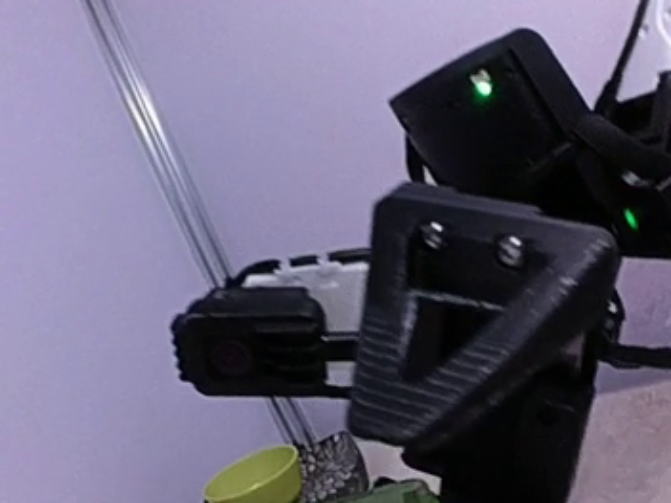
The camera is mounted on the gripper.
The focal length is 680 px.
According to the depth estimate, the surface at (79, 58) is 0.867 meters from the camera.
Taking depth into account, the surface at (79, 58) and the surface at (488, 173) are 0.771 meters apart.
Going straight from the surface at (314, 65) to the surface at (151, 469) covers 0.519 meters.
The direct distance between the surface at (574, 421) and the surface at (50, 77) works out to 0.822 meters.
